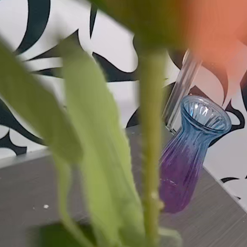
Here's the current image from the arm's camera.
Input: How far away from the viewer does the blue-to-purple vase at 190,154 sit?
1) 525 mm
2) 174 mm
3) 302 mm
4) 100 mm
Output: 1) 525 mm
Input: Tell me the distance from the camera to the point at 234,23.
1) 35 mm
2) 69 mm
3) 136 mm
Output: 2) 69 mm
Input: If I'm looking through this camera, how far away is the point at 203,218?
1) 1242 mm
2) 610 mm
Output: 2) 610 mm
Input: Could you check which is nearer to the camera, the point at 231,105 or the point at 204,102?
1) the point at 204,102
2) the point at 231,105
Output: 1) the point at 204,102
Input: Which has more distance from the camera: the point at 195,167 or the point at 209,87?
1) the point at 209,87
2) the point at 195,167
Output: 1) the point at 209,87
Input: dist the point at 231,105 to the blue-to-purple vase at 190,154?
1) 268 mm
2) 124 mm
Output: 1) 268 mm
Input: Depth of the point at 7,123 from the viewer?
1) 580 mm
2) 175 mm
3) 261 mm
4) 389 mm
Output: 1) 580 mm
